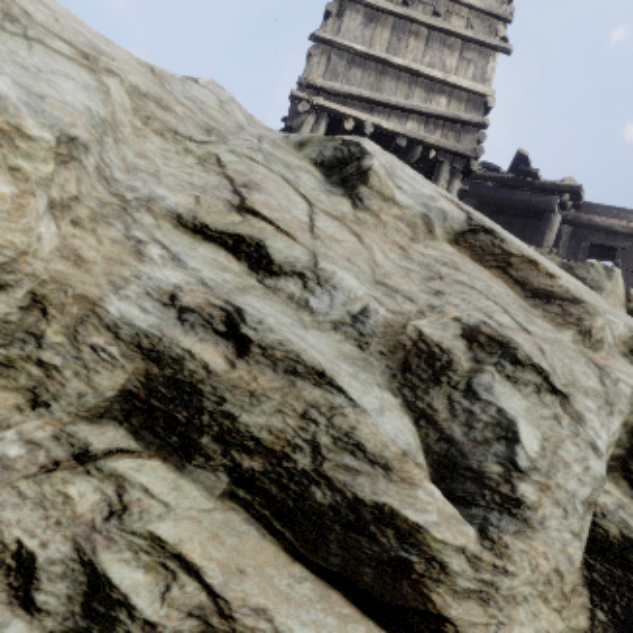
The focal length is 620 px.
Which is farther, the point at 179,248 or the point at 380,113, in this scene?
the point at 380,113

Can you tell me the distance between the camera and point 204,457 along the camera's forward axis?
2.69m

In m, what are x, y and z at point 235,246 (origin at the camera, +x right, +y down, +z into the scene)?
(-0.45, -0.38, 3.32)

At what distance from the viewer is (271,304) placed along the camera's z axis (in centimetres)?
304

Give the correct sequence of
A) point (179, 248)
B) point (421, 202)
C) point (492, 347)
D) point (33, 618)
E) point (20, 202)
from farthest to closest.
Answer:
point (421, 202) > point (492, 347) > point (179, 248) > point (20, 202) > point (33, 618)

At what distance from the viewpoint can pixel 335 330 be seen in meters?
3.30

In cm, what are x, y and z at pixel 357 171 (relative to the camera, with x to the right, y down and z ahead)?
(26, -102, 439)

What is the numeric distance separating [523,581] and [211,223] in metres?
2.35

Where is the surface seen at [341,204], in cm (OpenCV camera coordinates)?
(15, -75, 416)

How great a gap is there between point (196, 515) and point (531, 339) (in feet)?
6.66

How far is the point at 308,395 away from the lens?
2.74m

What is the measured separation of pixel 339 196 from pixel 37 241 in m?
2.25

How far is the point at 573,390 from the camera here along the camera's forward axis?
359cm

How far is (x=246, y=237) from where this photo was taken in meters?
3.33

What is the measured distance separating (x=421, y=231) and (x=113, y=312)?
2.49m

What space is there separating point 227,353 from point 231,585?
0.94 metres

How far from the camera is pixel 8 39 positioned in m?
2.94

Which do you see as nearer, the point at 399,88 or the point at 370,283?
the point at 370,283

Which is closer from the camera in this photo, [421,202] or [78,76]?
[78,76]

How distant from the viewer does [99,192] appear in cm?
293

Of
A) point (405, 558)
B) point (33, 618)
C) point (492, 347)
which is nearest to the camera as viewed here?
point (33, 618)

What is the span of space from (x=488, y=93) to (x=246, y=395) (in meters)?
11.4

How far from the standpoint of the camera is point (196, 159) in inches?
149
